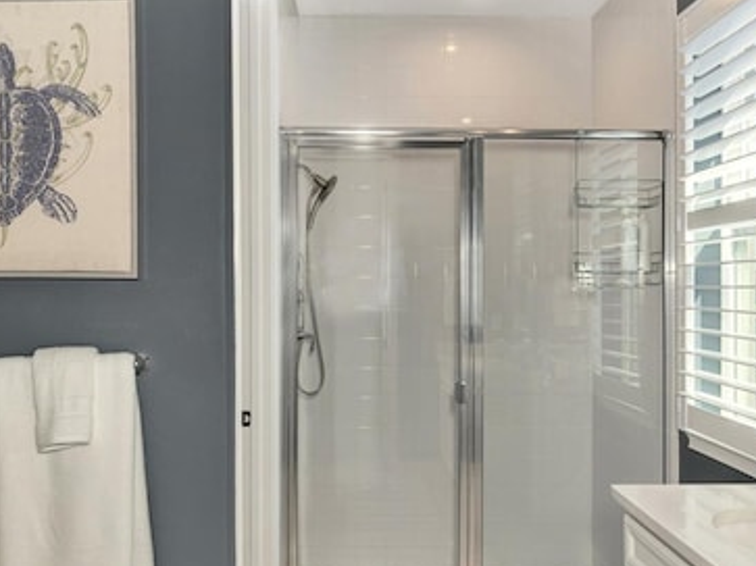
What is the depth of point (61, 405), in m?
1.608
